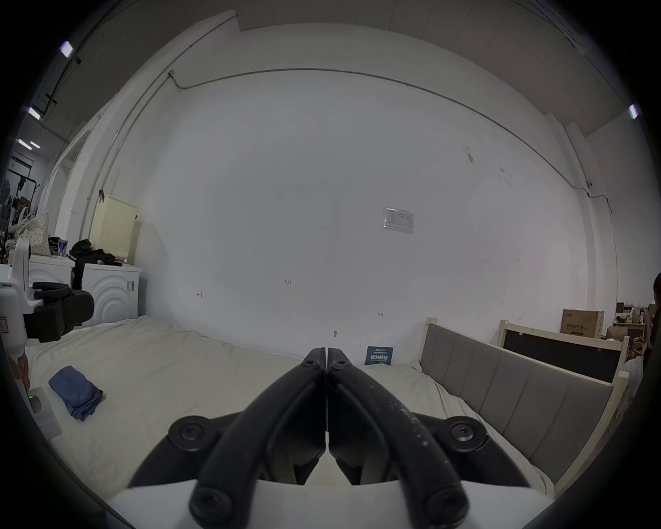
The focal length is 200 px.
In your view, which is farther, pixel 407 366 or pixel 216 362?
pixel 407 366

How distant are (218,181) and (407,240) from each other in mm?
1464

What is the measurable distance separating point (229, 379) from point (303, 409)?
86.3 centimetres

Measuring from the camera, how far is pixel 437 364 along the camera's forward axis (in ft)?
2.898

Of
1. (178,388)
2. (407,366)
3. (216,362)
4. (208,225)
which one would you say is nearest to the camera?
(178,388)

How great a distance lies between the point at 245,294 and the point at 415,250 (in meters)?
1.177

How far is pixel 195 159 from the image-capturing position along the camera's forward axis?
1.283 metres

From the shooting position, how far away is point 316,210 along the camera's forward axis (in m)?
1.255

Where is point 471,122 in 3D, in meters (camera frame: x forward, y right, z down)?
(1.344, 1.505, -1.514)

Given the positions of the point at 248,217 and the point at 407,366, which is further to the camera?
the point at 248,217

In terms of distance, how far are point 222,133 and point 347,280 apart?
1651mm

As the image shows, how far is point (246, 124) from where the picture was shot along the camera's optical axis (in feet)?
4.271

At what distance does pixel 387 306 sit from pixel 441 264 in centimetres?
50.8

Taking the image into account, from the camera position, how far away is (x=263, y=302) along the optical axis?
1.194m

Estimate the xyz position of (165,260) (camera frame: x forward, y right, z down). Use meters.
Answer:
(1.204, -1.329, -0.039)

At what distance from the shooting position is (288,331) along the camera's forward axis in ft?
3.867

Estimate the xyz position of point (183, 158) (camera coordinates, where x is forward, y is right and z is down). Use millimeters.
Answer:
(1287, -1354, -976)

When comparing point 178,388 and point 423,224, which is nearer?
point 178,388

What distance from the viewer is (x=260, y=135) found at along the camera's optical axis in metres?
1.293

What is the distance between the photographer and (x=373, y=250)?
1.245m

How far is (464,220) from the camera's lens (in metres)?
1.292

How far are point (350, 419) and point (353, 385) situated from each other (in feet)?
0.052

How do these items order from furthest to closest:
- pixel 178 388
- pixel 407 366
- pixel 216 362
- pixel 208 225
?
1. pixel 208 225
2. pixel 407 366
3. pixel 216 362
4. pixel 178 388
